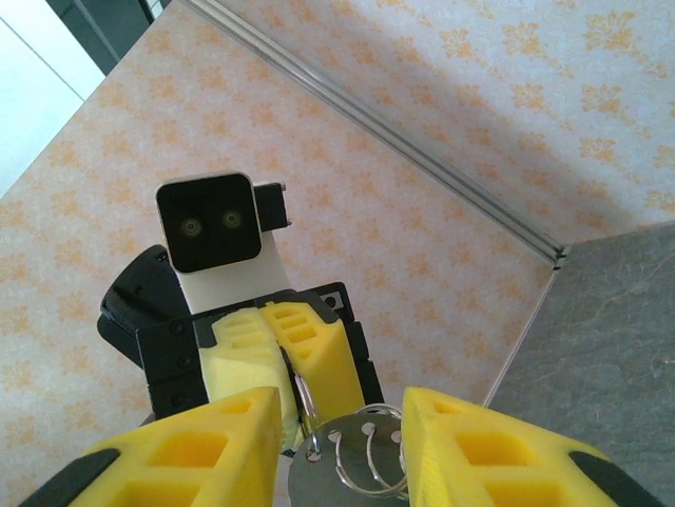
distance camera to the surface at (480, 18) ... 50.5 cm
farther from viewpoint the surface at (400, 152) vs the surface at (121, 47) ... the surface at (121, 47)
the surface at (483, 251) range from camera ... 85.7 cm
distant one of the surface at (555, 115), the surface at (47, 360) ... the surface at (47, 360)
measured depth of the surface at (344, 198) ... 82.6 cm
